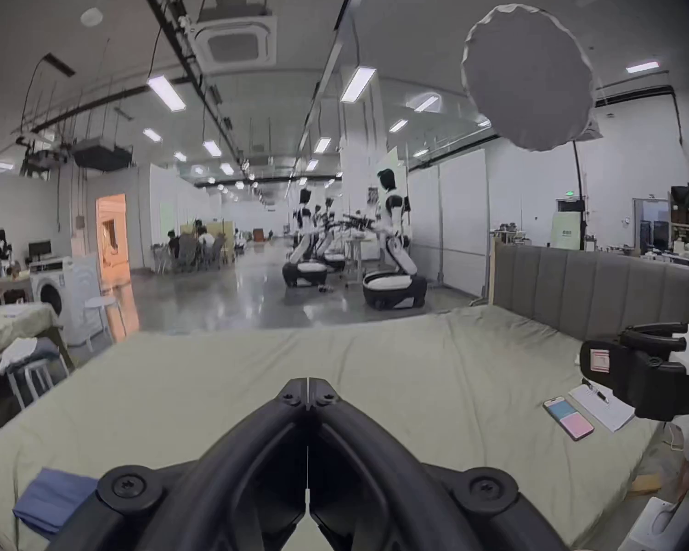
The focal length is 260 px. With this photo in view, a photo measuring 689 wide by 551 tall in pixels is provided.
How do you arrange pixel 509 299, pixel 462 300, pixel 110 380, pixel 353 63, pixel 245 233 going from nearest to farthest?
1. pixel 110 380
2. pixel 509 299
3. pixel 462 300
4. pixel 353 63
5. pixel 245 233

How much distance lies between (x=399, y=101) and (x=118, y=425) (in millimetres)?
9009

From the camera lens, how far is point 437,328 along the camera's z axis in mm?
1128

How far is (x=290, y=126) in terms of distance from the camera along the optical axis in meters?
8.39

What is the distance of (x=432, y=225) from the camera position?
3.95 metres

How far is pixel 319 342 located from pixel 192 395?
53.3cm

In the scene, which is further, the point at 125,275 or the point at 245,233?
the point at 245,233

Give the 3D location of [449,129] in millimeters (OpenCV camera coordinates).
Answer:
(4308, -5642, 8803)

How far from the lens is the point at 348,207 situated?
6.45 meters

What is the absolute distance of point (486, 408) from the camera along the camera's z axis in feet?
1.83

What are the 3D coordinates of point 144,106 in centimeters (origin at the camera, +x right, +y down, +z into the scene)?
(-598.4, -529.8, 523.5)

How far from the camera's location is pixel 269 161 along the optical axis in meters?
8.63

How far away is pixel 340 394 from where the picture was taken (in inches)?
26.59

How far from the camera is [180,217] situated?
287.42 inches

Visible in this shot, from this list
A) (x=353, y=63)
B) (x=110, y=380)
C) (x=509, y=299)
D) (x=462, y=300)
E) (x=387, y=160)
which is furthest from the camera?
(x=353, y=63)

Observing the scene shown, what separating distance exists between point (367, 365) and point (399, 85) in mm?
8642

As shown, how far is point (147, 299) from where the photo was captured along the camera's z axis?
3.52 metres

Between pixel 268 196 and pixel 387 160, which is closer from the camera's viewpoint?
pixel 387 160

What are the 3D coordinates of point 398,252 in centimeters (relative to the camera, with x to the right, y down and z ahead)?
(62.4, -25.8, 296.5)

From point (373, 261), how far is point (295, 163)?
15.854ft

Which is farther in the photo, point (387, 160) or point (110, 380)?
point (387, 160)

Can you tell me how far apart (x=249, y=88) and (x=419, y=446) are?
859.1 cm

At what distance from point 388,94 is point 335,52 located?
11.950 ft
